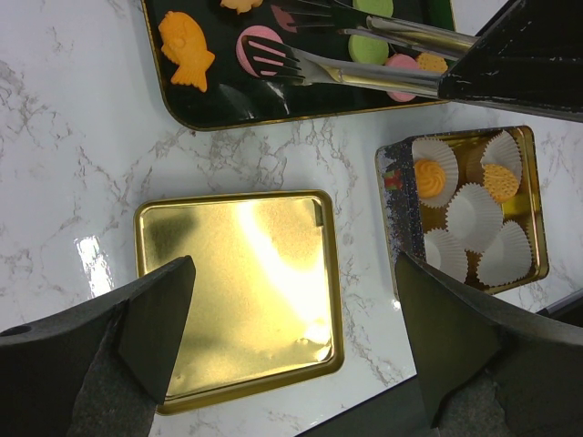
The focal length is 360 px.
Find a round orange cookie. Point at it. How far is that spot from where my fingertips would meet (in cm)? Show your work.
Where the fingertips would meet: at (292, 264), depth: about 14.9 cm
Round orange cookie: at (501, 182), depth: about 39.4 cm
Ahead = object depth - fingertip depth = 39.4 - 14.9 = 24.5 cm
Right of the fingertips: about 23.0 cm
Down from the fingertips: about -6.1 cm
Straight-line distance = sqrt(ahead^2 + right^2 + down^2) = sqrt(24.5^2 + 23.0^2 + (-6.1)^2) = 34.2 cm
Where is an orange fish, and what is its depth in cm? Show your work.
Pixel: (183, 36)
Opposite edges: (167, 57), (206, 46)
Apparent span = sqrt((206 - 167)^2 + (57 - 46)^2) = 41 px
Physical span: about 3.2 cm
Distance from the camera = focal length * physical span / apparent span = 360 * 3.2 / 41 = 28.1 cm
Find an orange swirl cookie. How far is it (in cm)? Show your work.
Pixel: (430, 175)
Opposite edges: (429, 160), (429, 197)
Apparent span = 197 - 160 = 37 px
Physical span: about 3.8 cm
Distance from the camera = focal length * physical span / apparent span = 360 * 3.8 / 37 = 37.0 cm
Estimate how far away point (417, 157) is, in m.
0.370
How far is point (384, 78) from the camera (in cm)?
23.3
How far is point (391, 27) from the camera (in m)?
0.238
